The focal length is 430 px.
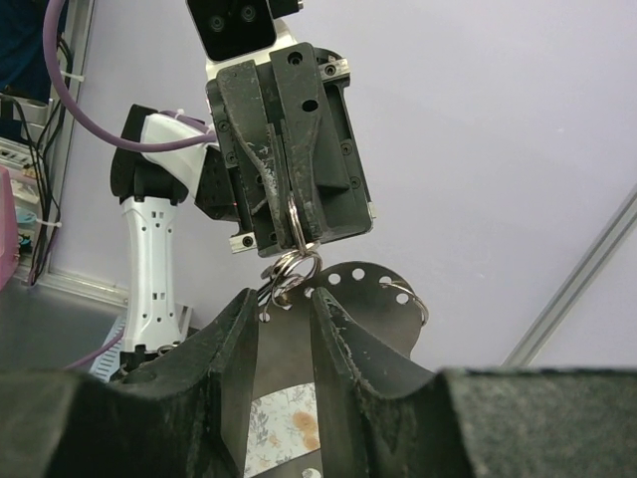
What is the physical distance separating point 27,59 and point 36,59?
0.024 metres

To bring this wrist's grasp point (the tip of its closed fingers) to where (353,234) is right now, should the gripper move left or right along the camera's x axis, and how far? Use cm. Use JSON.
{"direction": "right", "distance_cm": 2.9}

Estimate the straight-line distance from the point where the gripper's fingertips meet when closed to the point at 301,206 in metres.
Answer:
0.032

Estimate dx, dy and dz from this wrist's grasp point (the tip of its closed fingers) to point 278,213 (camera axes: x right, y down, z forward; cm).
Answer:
(-0.2, -2.9, 0.1)

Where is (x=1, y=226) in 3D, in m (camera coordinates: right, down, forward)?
(-0.517, -0.020, 0.659)

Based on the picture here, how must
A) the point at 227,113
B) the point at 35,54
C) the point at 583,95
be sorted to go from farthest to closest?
the point at 35,54
the point at 583,95
the point at 227,113

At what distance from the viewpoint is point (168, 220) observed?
54.8cm

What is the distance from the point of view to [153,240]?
1.732 feet

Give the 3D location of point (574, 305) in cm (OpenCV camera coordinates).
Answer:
(52.4, 13.6, 91.9)

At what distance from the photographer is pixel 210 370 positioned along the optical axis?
77 mm

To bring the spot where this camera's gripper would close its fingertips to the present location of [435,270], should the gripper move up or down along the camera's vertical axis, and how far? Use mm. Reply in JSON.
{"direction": "down", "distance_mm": 43}

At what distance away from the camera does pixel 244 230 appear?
237 mm

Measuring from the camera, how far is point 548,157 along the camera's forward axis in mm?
812

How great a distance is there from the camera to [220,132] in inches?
8.97

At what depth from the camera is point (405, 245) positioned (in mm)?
853

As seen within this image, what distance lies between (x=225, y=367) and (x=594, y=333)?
0.963m

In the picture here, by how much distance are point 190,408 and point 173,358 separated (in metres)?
0.038

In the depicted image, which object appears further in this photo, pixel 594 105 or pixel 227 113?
pixel 594 105

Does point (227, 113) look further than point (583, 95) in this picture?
No

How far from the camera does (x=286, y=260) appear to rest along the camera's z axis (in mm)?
147

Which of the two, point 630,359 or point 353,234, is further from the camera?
point 630,359

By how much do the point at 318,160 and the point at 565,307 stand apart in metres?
0.892

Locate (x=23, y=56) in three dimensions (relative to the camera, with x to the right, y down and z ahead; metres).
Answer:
(-0.830, -0.514, 1.143)

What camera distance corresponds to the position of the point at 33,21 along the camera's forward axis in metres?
1.121

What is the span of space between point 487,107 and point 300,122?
662 millimetres

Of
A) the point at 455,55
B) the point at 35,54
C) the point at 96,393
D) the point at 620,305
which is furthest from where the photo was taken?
the point at 35,54

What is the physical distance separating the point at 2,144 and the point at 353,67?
0.997 metres
